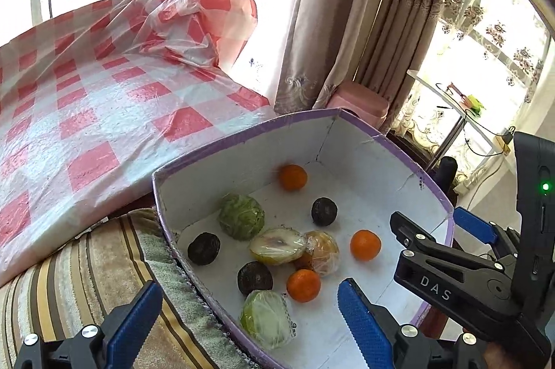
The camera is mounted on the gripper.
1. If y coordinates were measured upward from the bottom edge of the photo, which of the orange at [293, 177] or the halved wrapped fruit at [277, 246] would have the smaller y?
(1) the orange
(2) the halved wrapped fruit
2
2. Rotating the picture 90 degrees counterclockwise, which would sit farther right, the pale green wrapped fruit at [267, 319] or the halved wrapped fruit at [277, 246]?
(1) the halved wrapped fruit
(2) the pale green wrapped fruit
2
